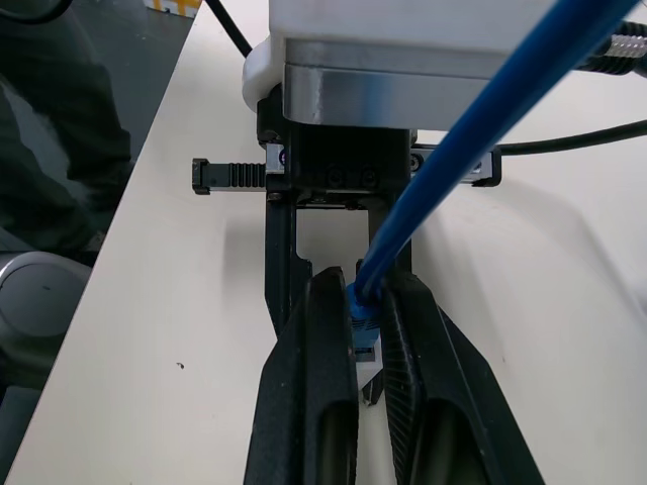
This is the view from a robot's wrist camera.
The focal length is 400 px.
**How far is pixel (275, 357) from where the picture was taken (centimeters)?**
The depth is 6.8cm.

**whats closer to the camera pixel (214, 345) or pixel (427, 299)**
Pixel (427, 299) is in front.

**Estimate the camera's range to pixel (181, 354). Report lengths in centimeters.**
It's about 14.9cm away.

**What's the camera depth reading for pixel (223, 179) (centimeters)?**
Roughly 13.8cm from the viewpoint.

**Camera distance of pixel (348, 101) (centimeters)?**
I'd say 7.5cm.

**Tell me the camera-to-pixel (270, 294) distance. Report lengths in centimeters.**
12.1cm, roughly.

